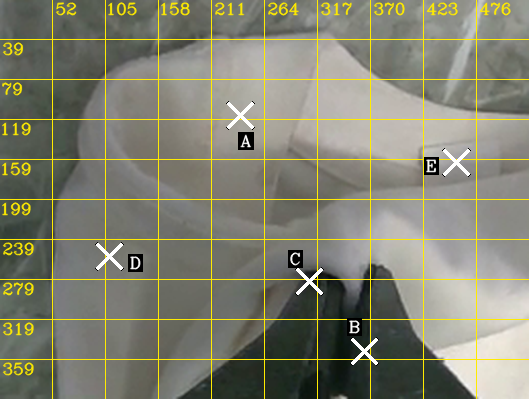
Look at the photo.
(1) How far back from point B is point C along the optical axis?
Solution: 3.3 cm behind.
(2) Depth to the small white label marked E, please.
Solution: 22.2 cm or so.
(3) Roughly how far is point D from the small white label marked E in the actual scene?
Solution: Straight line: 10.0 cm.
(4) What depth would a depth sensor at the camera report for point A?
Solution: It's roughly 19.1 cm from the lens.
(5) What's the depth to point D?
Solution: Roughly 17.8 cm.
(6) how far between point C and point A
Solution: About 6.7 cm.
